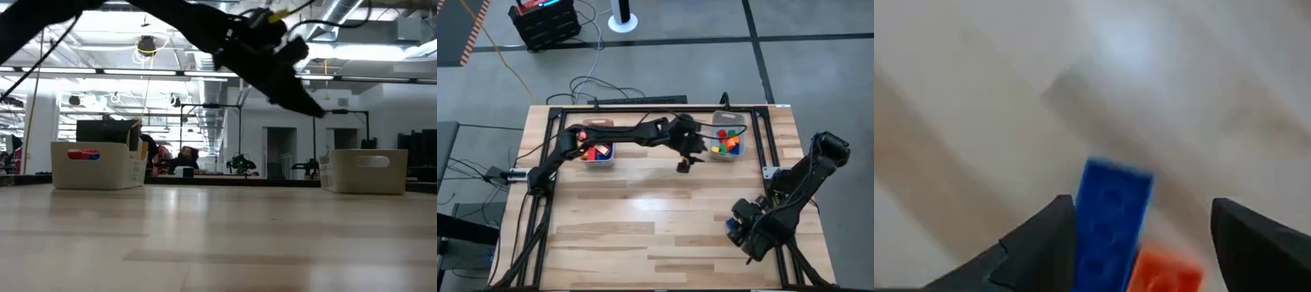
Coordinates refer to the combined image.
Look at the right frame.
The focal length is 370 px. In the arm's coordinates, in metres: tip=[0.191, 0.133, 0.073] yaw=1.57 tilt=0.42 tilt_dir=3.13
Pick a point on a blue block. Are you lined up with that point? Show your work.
Blue block: pixel (1112, 234)
Spot straight below the gripper: (1135, 197)
Offset right in the picture ~ -0.010 m
Offset up in the picture ~ -0.017 m
Picture right, in the arm's axes = (cos(yaw), sin(yaw)) = (cos(1.57), sin(1.57)) = (0.001, 1.000)
Picture up, in the arm's axes = (-sin(yaw), cos(yaw)) = (-1.000, 0.001)
Move = offset right * picture right + offset up * picture up = -0.010 * (0.001, 1.000) + (-0.017) * (-1.000, 0.001) = (0.017, -0.010) m
New position = tip + move = (0.191, 0.133) + (0.017, -0.010) = (0.208, 0.123) m
Length of the move = sqrt(0.017**2 + (-0.010)**2) = 0.01972 m
Lined up (within 0.02 m)? 0.01972 < 0.02, so yes
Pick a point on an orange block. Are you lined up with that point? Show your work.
Orange block: pixel (1164, 285)
Spot straight below the gripper: (1135, 197)
Offset right in the picture ~ 0.013 m
Offset up in the picture ~ -0.040 m
Picture right, in the arm's axes = (cos(yaw), sin(yaw)) = (cos(1.57), sin(1.57)) = (0.001, 1.000)
Picture up, in the arm's axes = (-sin(yaw), cos(yaw)) = (-1.000, 0.001)
Move = offset right * picture right + offset up * picture up = 0.013 * (0.001, 1.000) + (-0.040) * (-1.000, 0.001) = (0.040, 0.013) m
New position = tip + move = (0.191, 0.133) + (0.040, 0.013) = (0.231, 0.146) m
Length of the move = sqrt(0.040**2 + 0.013**2) = 0.042 m
Lined up (within 0.02 m)? 0.042 >= 0.02, so no
